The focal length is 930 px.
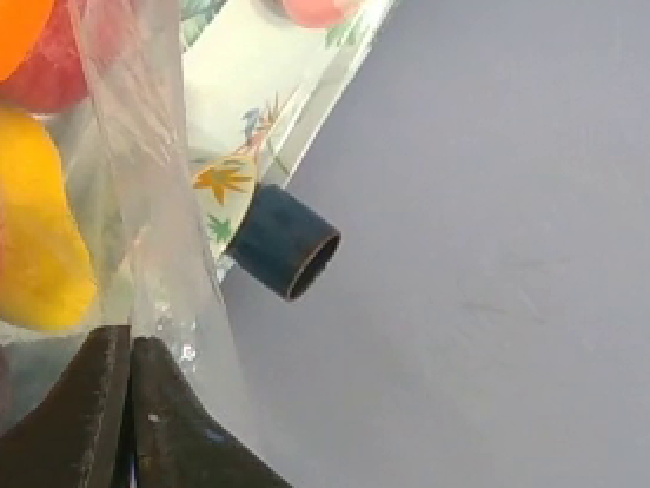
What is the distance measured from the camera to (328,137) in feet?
2.703

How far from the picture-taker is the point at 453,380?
31.63 inches

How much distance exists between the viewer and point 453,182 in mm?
801

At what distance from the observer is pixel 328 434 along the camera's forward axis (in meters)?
0.830

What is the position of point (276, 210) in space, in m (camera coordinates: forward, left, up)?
(0.667, 0.036, 0.024)

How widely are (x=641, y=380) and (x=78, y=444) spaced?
73.1cm

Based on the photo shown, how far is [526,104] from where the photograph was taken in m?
0.786

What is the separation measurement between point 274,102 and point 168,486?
0.577m

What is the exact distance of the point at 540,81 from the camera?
783 millimetres

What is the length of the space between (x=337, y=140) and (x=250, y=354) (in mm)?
207

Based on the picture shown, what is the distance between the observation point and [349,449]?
2.707 feet

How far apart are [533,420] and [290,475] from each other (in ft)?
0.694

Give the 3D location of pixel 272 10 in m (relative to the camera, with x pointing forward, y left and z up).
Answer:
(0.551, 0.032, 0.138)

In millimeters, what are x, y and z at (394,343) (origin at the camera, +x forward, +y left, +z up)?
(814, -56, -84)

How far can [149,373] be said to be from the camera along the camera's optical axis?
0.387 ft

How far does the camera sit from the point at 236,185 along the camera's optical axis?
21.38 inches

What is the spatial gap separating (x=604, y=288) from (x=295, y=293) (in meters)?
0.251
